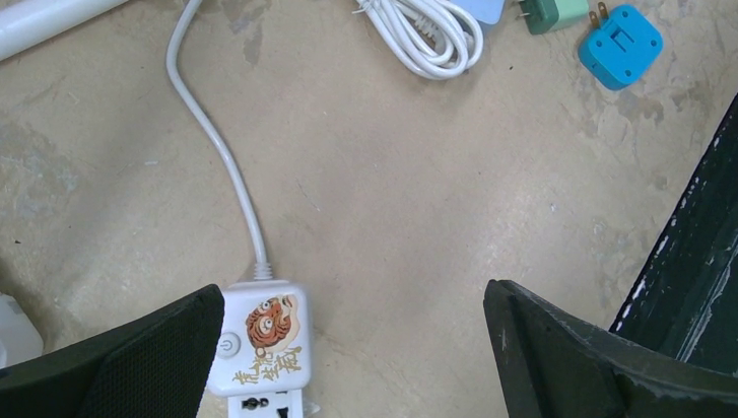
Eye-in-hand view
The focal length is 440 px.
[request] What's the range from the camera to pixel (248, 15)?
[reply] It's about 0.349 meters away.
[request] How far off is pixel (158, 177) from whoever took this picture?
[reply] It's roughly 0.327 meters from the lens.
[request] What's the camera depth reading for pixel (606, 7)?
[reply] I'd say 0.392 meters.
